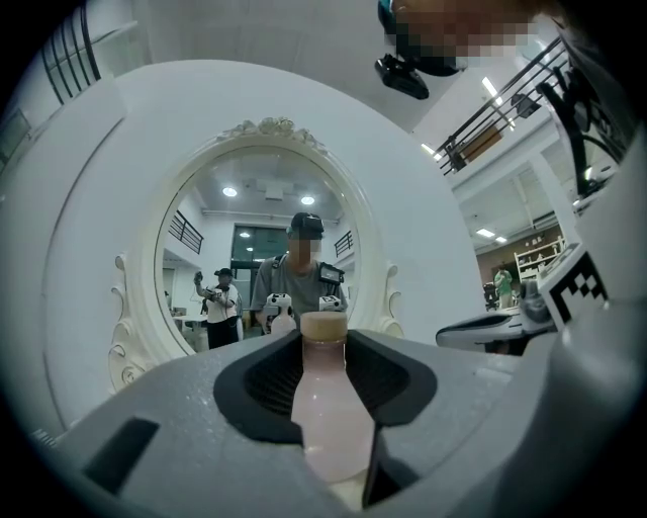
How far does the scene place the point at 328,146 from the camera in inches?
16.33

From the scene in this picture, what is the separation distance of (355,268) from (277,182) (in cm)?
29.3

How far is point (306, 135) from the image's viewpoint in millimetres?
371

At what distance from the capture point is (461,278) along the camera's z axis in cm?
50.0

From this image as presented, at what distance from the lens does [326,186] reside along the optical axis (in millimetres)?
404

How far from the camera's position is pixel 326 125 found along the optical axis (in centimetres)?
45.9

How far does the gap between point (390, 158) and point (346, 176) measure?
33.6cm

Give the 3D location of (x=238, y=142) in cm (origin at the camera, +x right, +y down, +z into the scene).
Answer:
(-23.0, -30.8, 32.1)

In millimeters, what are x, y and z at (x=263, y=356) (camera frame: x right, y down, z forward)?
(-31, 52, 68)

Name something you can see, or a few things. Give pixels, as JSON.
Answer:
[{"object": "small pale pink bottle", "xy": [327, 405]}]

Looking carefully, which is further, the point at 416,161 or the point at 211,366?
the point at 416,161

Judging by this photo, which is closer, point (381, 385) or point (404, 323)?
point (381, 385)

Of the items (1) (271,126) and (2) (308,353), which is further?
(1) (271,126)

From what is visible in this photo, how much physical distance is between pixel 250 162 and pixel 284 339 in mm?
444

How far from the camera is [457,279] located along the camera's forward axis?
480mm

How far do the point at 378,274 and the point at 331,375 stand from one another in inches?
10.39

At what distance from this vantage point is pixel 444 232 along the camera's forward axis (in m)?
0.536

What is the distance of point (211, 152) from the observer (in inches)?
11.29
